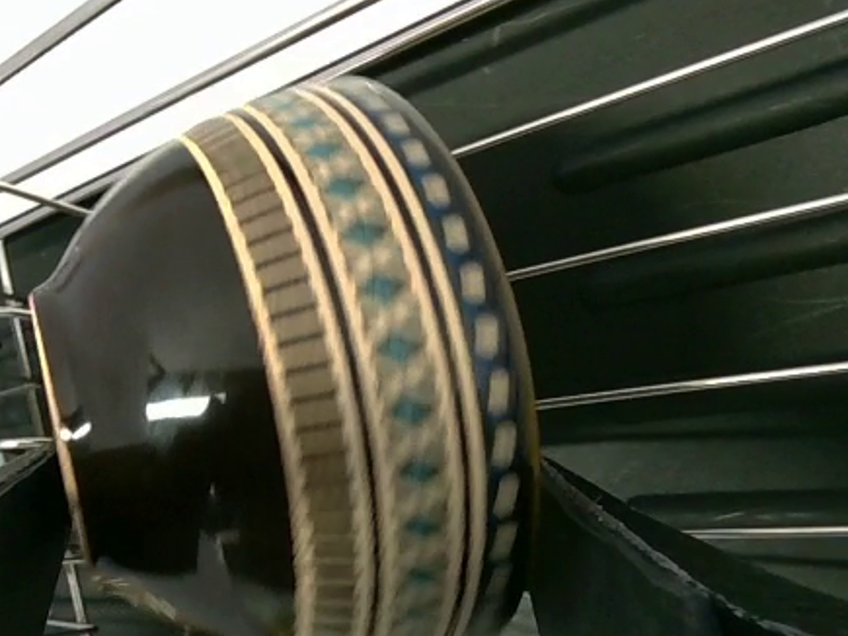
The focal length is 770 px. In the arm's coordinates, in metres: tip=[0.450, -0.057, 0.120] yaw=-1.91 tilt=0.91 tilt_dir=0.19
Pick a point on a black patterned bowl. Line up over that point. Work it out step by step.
Black patterned bowl: pixel (293, 395)
Spot straight below the gripper: (296, 468)
Gap right in the image ≈ 0.027 m
Gap up in the image ≈ 0.021 m
Image right, in the arm's axes = (cos(yaw), sin(yaw)) = (cos(-1.91), sin(-1.91)) = (-0.333, -0.943)
Image up, in the arm's axes = (-sin(yaw), cos(yaw)) = (0.943, -0.333)
Move = gap right × image right + gap up × image up = 0.027 × (-0.333, -0.943) + 0.021 × (0.943, -0.333) = (0.011, -0.032) m
Goal = tip + move = (0.450, -0.057) + (0.011, -0.032) = (0.461, -0.089) m
Distance to move = √(0.011² + (-0.032)²) = 0.034 m
Lined up before the move (within 0.02 m)? 0.034 ≥ 0.02, so no
